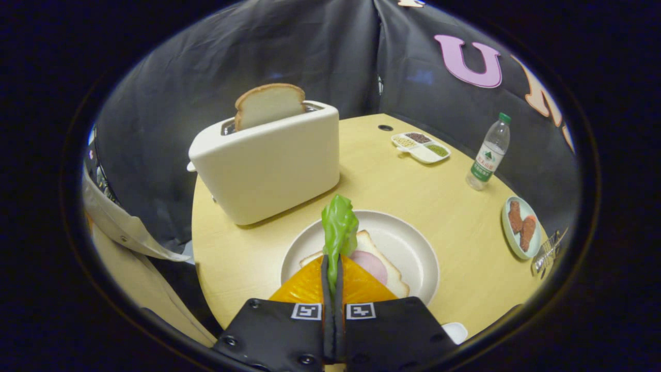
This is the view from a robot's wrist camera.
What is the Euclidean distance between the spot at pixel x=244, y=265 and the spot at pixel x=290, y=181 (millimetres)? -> 169 millimeters
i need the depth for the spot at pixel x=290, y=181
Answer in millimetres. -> 239 millimeters
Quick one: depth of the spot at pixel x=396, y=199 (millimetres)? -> 307 millimeters
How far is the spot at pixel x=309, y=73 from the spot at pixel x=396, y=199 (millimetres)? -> 696 millimeters
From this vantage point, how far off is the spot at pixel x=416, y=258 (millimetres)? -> 204 millimeters
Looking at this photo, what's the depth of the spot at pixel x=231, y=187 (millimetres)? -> 191 millimeters
